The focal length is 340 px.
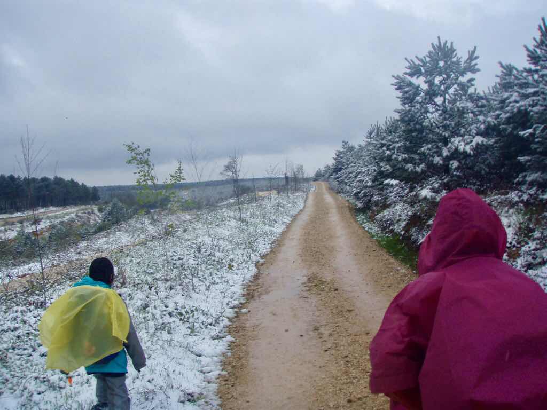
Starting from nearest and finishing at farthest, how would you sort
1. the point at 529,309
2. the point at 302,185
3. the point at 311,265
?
the point at 529,309 < the point at 311,265 < the point at 302,185

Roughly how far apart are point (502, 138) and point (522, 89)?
2137 millimetres

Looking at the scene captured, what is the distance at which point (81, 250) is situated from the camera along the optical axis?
20312 millimetres

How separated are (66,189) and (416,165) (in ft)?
196

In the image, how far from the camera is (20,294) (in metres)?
8.80

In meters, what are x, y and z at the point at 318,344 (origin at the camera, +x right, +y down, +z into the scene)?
(0.79, 2.47, 5.96)

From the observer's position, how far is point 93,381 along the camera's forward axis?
4.76m

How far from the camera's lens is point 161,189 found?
11.1 metres

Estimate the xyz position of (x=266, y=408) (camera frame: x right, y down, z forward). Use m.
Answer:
(-0.09, 2.63, 4.37)

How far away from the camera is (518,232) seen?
848 centimetres

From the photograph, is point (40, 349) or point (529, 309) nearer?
point (529, 309)

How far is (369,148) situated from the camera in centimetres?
2750

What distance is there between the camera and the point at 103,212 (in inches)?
1553

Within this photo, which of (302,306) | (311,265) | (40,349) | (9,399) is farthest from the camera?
(311,265)

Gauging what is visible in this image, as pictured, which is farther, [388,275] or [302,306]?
[388,275]

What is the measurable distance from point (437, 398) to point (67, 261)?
1673cm

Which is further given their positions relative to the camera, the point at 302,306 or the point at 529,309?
the point at 302,306

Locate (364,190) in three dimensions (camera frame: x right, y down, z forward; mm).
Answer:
(6681, -1078, 24750)

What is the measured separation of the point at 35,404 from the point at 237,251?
29.6 ft

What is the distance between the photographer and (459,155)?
11977 millimetres

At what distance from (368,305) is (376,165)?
1465 cm

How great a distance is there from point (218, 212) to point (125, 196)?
20135 mm

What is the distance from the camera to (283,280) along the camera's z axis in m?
9.96
